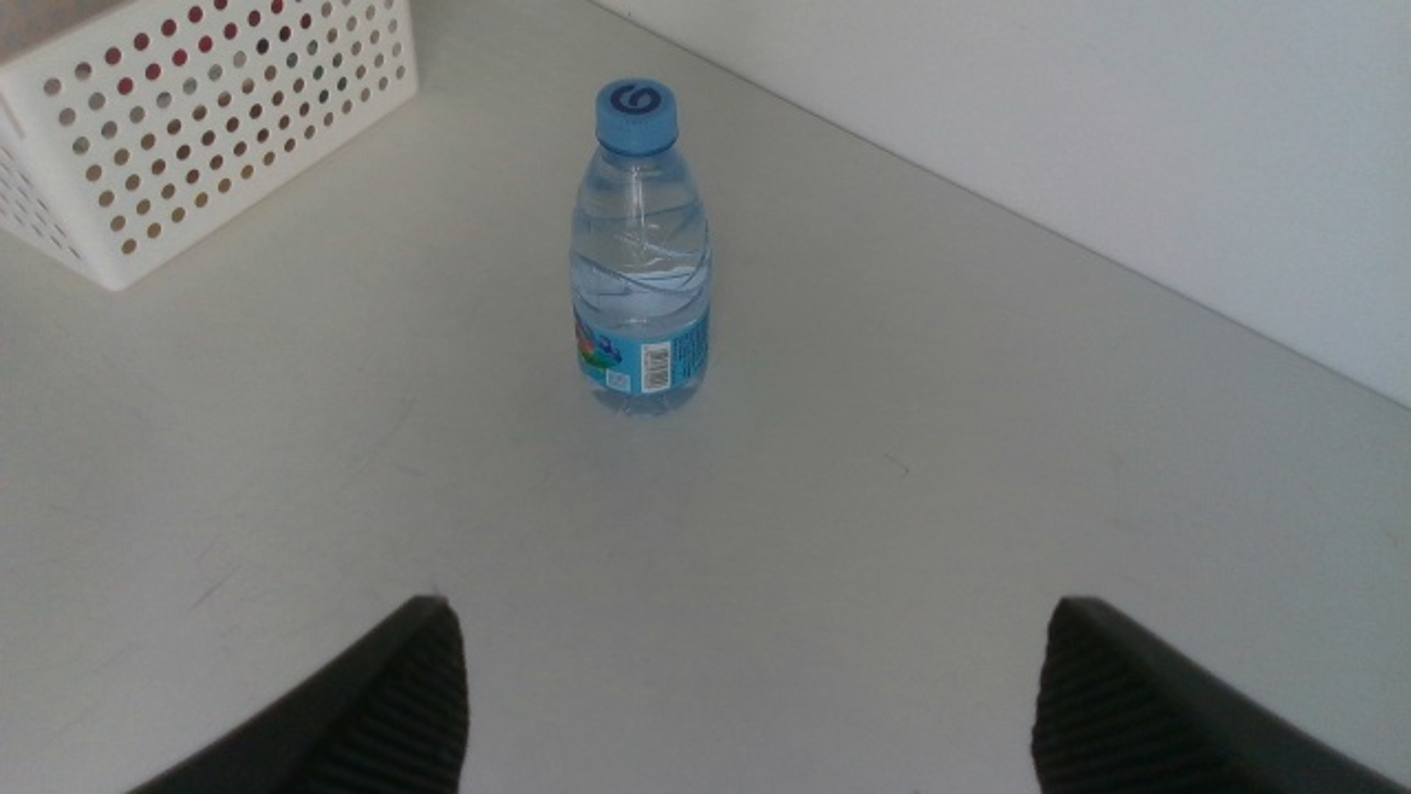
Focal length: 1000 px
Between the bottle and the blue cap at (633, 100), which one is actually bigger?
The bottle.

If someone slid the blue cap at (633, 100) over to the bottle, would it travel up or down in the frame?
Down.

